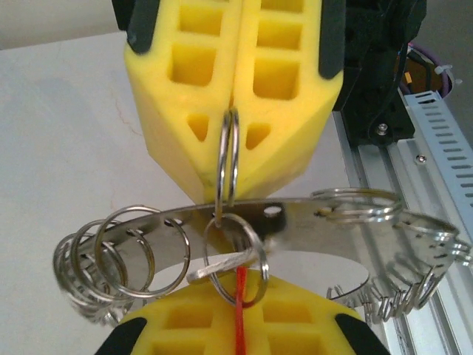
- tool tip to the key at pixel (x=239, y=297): 2.5cm
